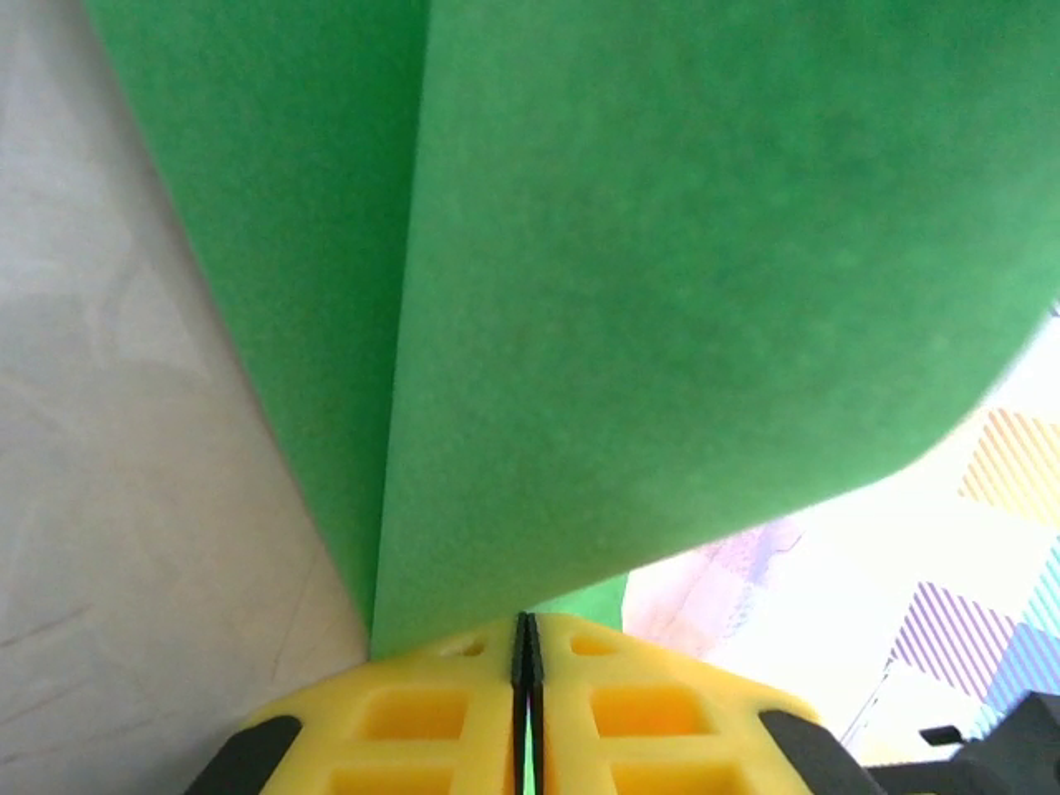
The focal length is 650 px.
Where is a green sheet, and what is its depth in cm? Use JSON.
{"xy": [734, 247], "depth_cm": 4.9}
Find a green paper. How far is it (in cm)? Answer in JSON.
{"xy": [277, 108], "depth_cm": 4.5}
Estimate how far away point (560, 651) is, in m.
0.076
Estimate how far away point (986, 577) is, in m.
0.579
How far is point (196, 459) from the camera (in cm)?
5.2
